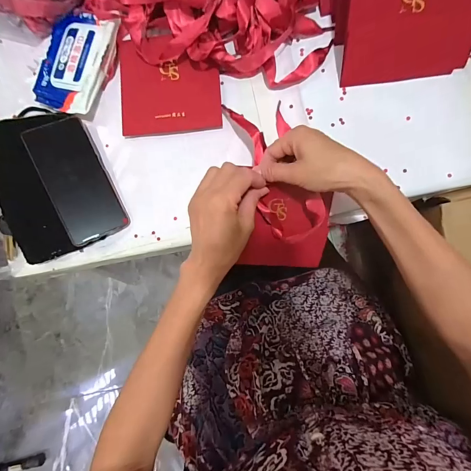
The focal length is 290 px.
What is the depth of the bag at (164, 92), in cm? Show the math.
Opposite edges: (121, 86), (220, 86)
True size ≈ 13.8 cm
Apparent size = 220 - 121 = 99 px
Depth = focal length * true size / apparent size = 290 * 13.8 / 99 = 40.4 cm
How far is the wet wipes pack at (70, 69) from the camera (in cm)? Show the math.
Opposite edges: (91, 14), (57, 111)
True size ≈ 14.5 cm
Apparent size = sqrt((91 - 57)^2 + (111 - 14)^2) = 103 px
Depth = focal length * true size / apparent size = 290 * 14.5 / 103 = 40.8 cm
